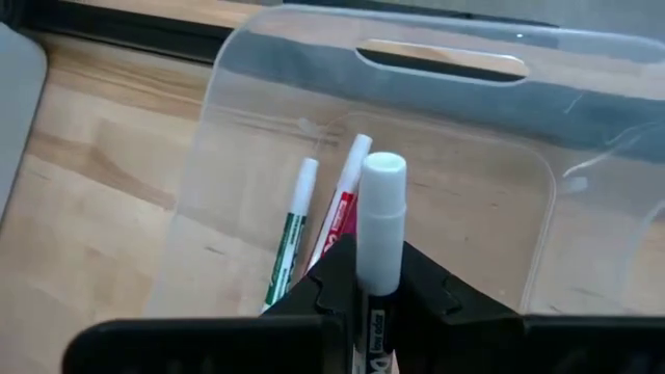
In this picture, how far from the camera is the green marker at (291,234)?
17.2 cm
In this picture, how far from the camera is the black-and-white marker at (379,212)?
7.1 cm
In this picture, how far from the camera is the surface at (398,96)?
16.4 cm
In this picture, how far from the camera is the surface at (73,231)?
23.8 cm
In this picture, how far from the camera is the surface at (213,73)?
19.8 cm
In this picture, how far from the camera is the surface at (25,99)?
25.0 cm
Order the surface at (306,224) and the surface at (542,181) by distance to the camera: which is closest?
the surface at (542,181)
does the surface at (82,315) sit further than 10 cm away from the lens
yes
